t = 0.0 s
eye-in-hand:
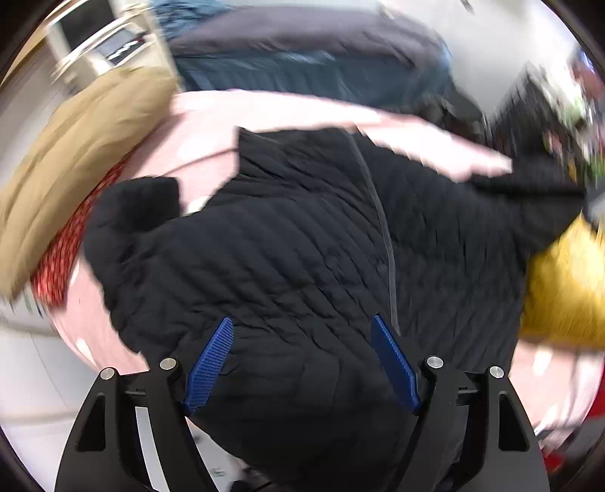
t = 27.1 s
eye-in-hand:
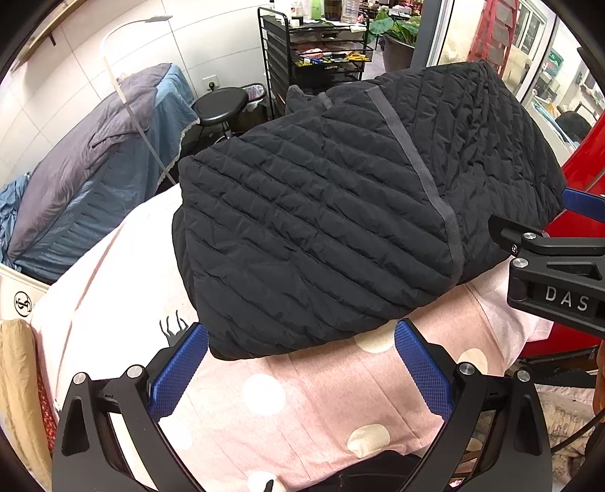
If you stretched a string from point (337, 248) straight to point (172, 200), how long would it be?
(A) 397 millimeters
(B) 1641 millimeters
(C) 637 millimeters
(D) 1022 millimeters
A
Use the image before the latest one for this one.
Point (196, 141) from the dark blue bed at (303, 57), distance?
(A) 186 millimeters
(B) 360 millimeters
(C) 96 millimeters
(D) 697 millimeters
D
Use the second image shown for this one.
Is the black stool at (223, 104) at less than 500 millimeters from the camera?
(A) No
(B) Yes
A
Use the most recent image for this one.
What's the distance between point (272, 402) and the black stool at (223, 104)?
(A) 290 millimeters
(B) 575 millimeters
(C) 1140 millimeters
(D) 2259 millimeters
C
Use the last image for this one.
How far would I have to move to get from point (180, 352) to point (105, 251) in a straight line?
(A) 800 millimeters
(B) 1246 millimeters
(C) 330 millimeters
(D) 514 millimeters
D
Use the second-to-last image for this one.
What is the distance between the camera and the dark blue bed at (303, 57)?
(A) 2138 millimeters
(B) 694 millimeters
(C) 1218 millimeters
B
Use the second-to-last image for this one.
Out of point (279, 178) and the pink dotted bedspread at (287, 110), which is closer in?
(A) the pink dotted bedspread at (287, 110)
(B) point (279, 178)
B
